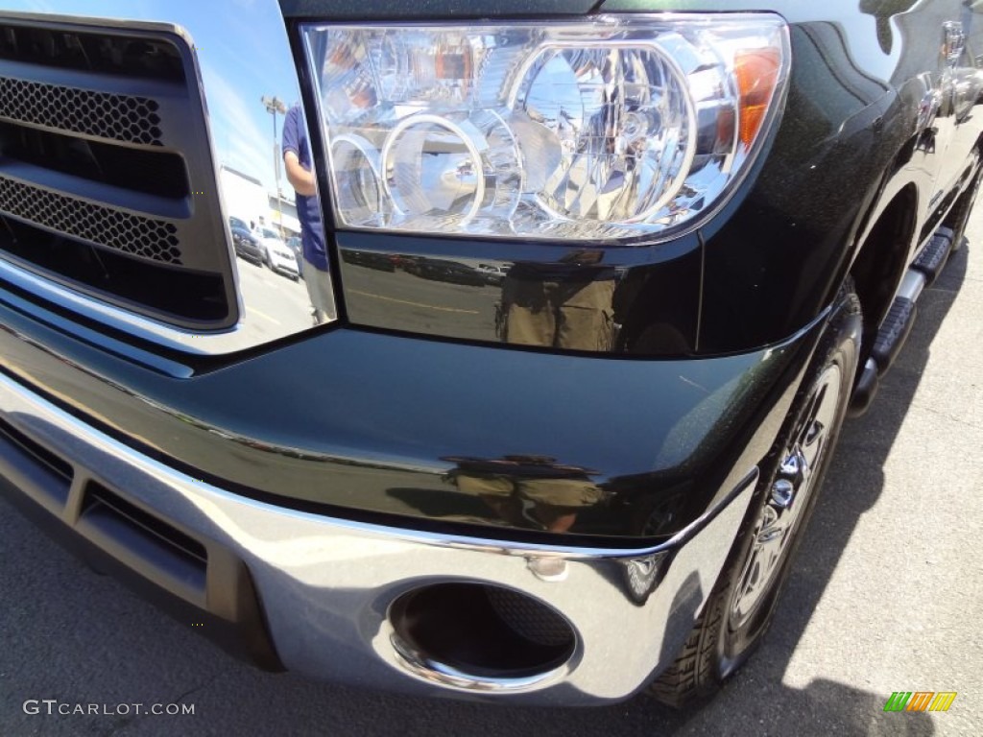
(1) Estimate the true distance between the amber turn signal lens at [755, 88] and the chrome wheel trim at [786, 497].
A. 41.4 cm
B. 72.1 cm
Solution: B
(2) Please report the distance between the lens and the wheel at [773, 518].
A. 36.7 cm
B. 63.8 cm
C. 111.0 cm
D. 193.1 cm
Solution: D
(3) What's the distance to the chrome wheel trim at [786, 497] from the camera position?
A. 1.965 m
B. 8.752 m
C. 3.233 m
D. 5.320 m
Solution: A
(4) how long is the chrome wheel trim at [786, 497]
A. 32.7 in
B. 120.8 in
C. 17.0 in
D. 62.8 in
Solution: C
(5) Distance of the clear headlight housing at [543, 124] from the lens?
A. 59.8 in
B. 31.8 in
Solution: A
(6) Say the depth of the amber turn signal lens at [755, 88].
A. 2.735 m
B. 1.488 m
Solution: B
